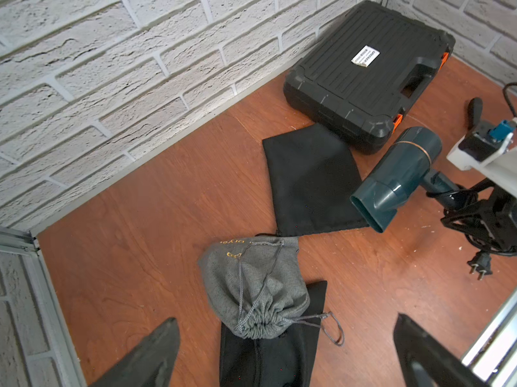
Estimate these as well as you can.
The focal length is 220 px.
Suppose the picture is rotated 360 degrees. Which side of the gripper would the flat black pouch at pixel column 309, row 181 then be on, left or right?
Right
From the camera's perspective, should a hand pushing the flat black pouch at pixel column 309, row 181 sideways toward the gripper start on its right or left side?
Right
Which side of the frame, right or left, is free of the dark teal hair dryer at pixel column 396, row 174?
Left
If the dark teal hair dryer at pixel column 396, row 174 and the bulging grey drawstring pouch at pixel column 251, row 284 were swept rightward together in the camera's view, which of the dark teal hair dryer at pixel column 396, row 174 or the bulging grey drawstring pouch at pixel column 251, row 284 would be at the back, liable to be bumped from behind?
The bulging grey drawstring pouch
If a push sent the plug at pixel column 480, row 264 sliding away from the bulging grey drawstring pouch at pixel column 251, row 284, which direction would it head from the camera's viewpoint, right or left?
Right
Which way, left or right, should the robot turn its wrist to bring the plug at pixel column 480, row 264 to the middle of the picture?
Right
